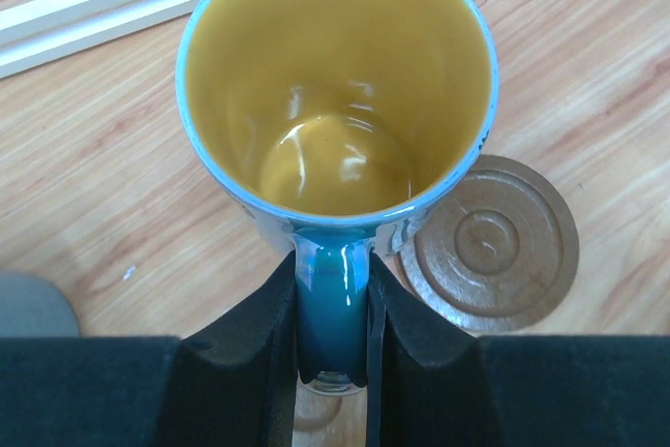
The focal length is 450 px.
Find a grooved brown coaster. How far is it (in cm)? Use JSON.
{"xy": [488, 260], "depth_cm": 27.1}
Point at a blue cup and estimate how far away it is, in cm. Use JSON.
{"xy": [336, 56], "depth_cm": 15.5}
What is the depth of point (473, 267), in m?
0.270
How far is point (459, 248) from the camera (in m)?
0.272
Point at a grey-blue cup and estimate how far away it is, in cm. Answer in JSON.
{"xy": [333, 242], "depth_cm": 11.3}
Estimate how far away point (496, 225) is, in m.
0.276
